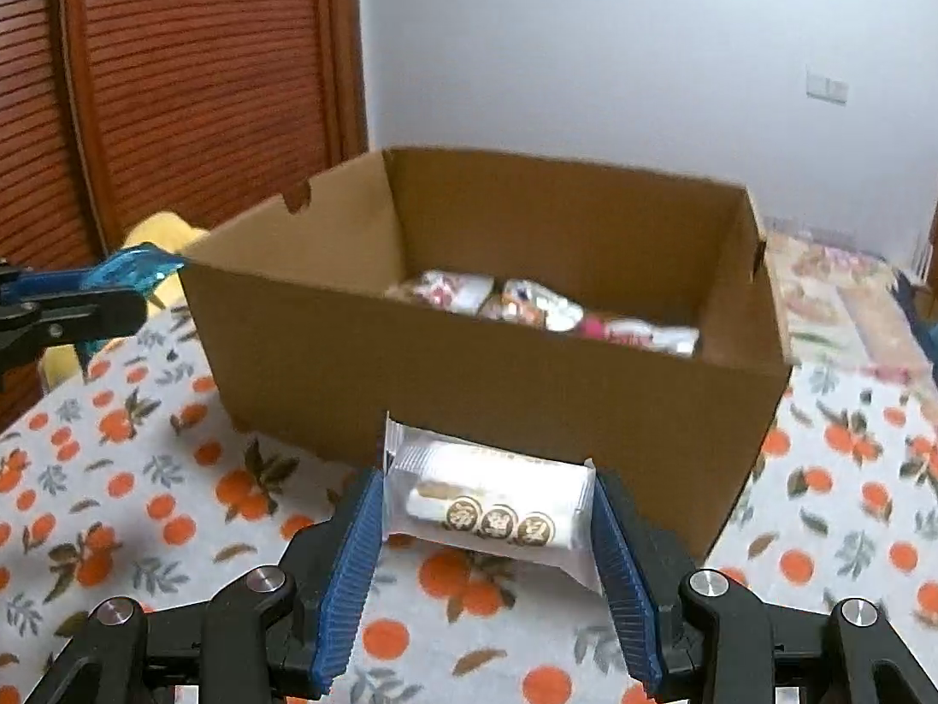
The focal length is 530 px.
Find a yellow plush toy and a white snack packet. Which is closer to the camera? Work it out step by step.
Yellow plush toy: at (163, 230), depth ≈ 65.5 cm
White snack packet: at (453, 493), depth ≈ 11.1 cm
Comparison: 11.1 < 65.5
Closer: white snack packet
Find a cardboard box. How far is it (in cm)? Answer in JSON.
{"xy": [310, 357], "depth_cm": 24.5}
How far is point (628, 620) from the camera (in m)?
0.077
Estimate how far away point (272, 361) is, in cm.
26.1
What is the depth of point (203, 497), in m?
0.265
